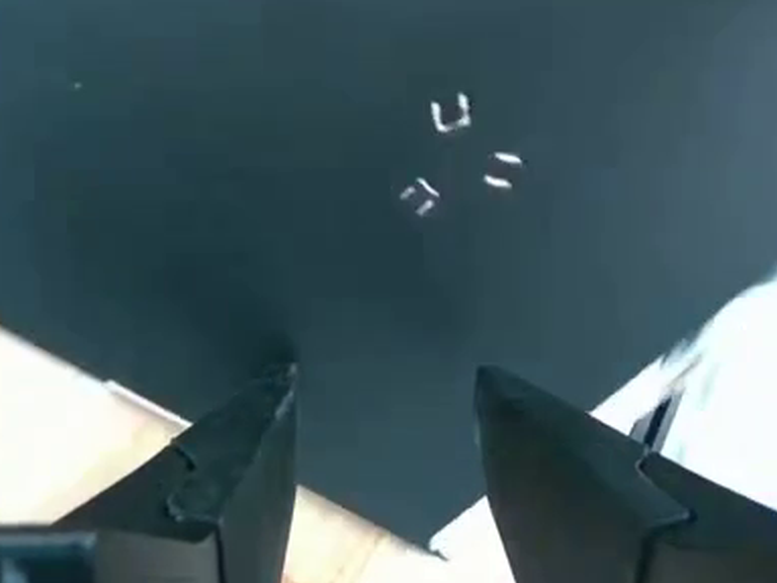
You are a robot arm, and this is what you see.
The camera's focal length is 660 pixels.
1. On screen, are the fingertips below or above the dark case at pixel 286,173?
below
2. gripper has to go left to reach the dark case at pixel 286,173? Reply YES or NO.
YES
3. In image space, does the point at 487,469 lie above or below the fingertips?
below
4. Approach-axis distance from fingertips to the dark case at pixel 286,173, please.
1.4 cm
